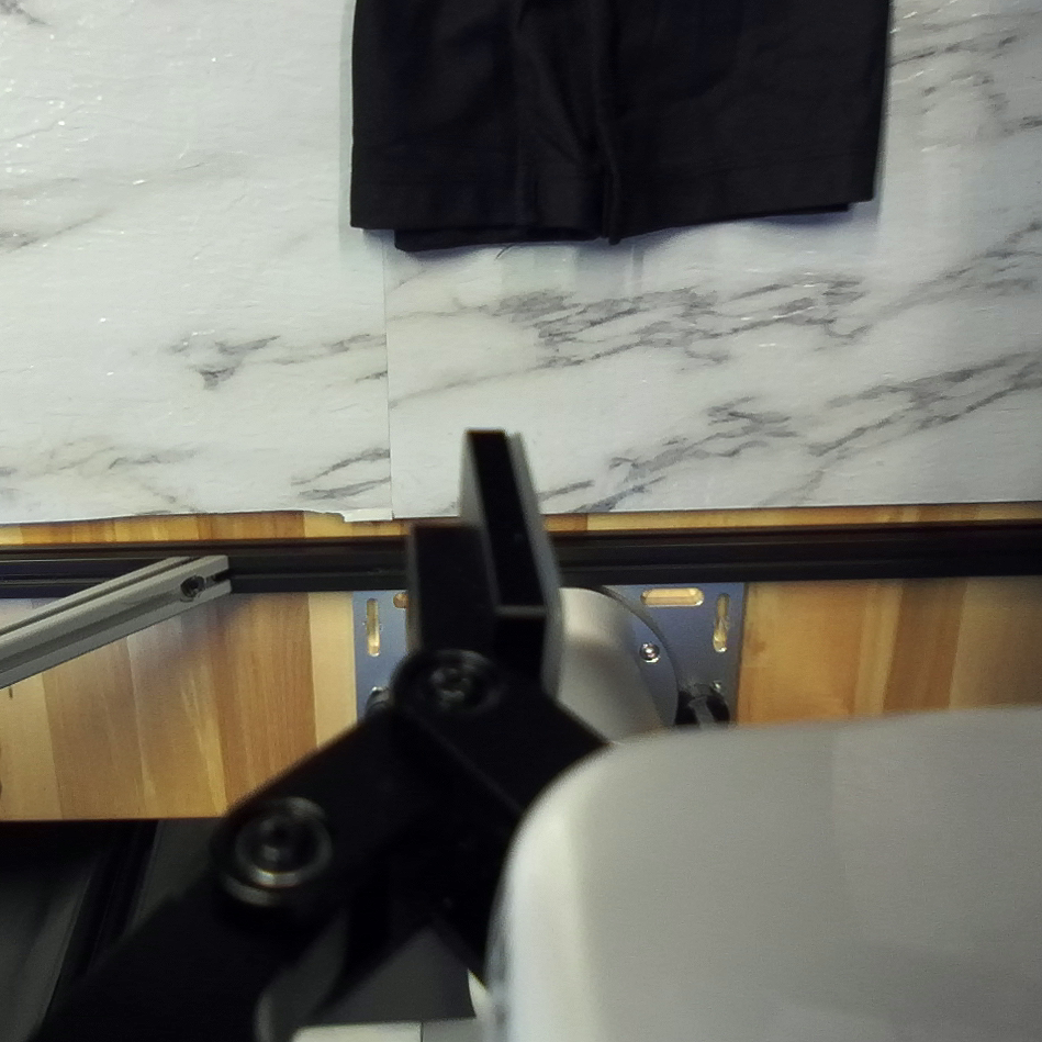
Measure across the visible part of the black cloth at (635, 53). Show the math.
Real span ≈ 21.0 cm
Edges: (353, 53), (885, 53)
Span in the image = 885 - 353 = 532 px
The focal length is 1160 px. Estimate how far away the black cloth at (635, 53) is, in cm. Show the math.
Distance = focal length * real span / span in the image = 1160 * 21.0 / 532 = 45.8 cm
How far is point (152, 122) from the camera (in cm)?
48.5
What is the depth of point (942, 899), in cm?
6.7
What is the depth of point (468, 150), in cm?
47.2
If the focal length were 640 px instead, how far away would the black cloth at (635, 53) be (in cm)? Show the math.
Distance = focal length * real span / span in the image = 640 * 21.0 / 532 = 25.3 cm
